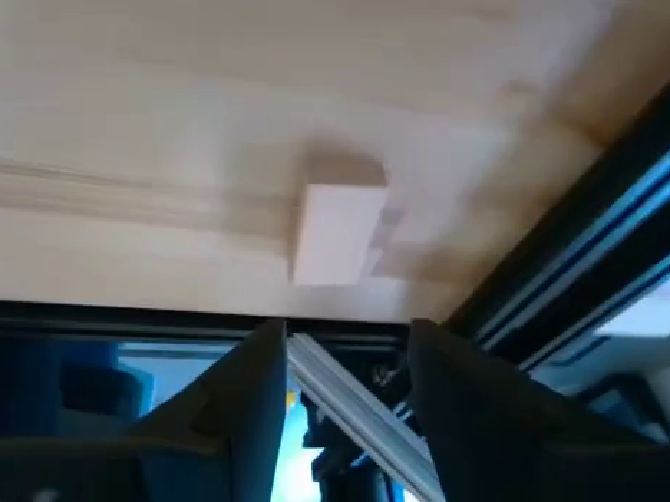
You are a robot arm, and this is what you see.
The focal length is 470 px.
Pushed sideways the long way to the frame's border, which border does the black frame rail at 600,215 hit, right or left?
Left.
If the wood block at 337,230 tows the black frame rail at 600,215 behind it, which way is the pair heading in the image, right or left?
Left.
